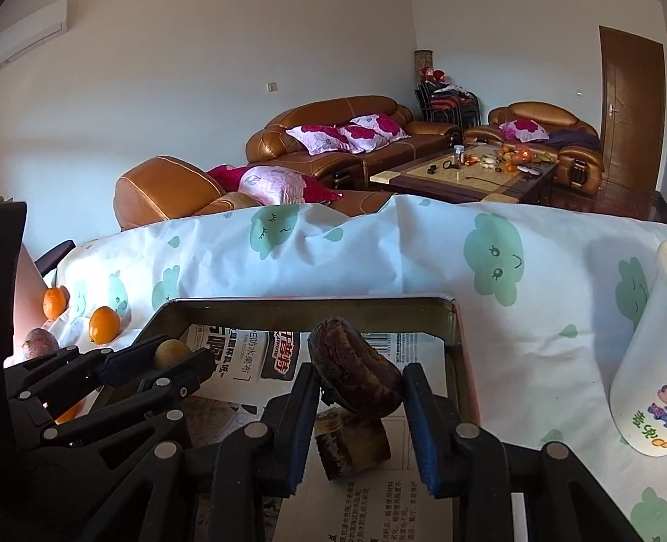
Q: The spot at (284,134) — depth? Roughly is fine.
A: That's 234 cm.
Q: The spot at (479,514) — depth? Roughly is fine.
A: That's 4 cm.
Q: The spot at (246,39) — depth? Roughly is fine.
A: That's 207 cm.
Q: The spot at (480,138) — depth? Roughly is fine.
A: That's 283 cm.
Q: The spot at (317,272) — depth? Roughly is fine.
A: That's 21 cm.
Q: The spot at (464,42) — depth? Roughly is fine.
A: That's 303 cm.
